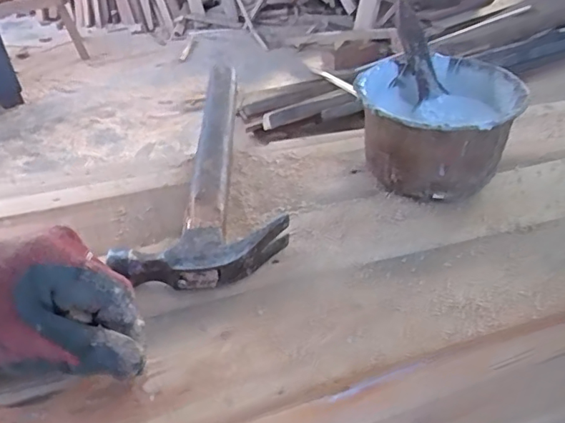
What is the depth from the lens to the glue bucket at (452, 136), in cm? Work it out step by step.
Edges: (354, 88), (528, 88)
Physical size across the line of sight ≈ 15.6 cm
Size in pixels = 528 - 354 = 174 px
Focal length ≈ 550 px
Depth = focal length · physical size / size in pixels = 550 · 15.6 / 174 = 49.3 cm
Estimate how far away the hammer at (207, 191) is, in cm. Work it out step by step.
Edges: (234, 69), (119, 273)
Physical size across the line of sight ≈ 21.5 cm
Size in pixels = √((234 - 119)² + (273 - 69)²) = 234 px
Depth = focal length · physical size / size in pixels = 550 · 21.5 / 234 = 50.5 cm
